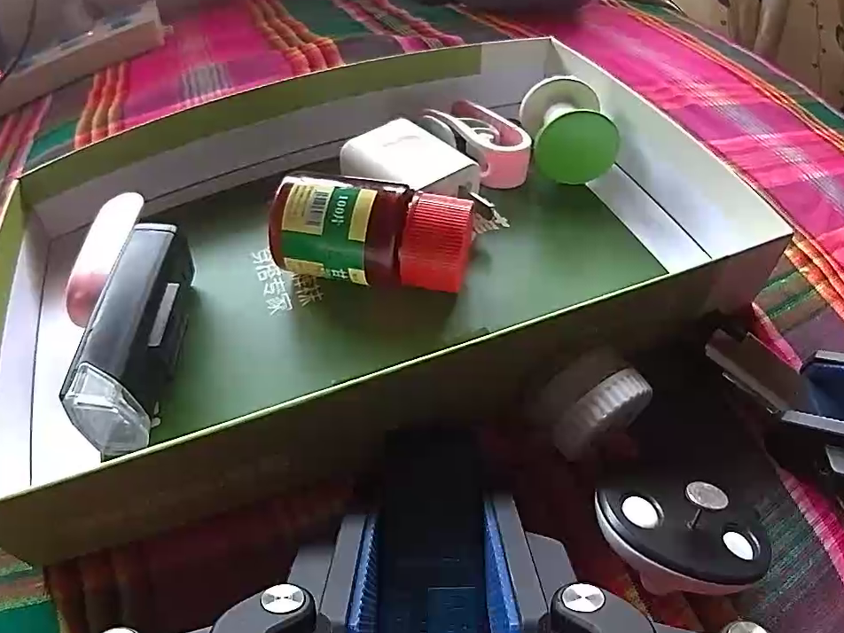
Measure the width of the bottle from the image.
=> I'd estimate 3.0 cm.
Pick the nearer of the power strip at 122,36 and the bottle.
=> The bottle.
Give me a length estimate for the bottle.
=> It measures roughly 5.7 cm.
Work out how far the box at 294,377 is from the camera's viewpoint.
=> That's 14.8 cm.
